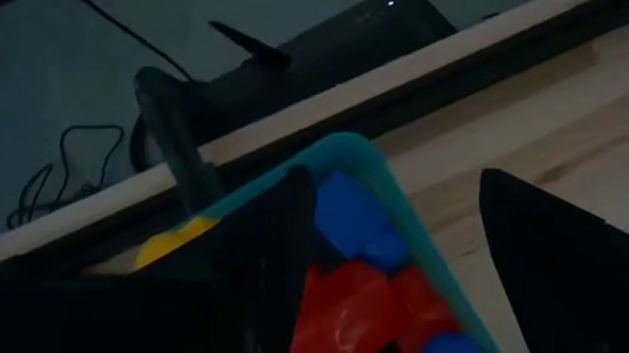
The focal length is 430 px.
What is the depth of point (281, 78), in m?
0.653
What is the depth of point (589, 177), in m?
0.256
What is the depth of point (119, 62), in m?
1.243
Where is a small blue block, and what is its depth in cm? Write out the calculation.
Position in the image: (351, 217)
Opposite edges: (324, 234), (367, 191)
Span in the image = sqrt((367 - 324)^2 + (234 - 191)^2) = 61 px
Actual span: about 3.1 cm
Depth = focal length * actual span / span in the image = 430 * 3.1 / 61 = 21.9 cm
